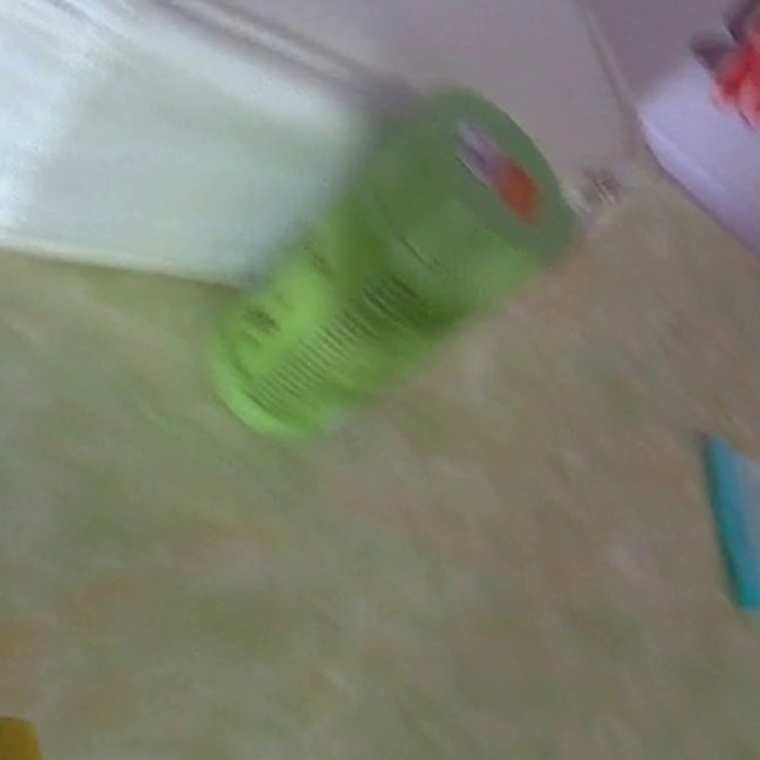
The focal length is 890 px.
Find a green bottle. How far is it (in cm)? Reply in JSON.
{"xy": [453, 214], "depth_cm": 20.2}
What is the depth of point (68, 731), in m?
0.197
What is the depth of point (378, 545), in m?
0.281
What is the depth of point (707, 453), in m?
0.452
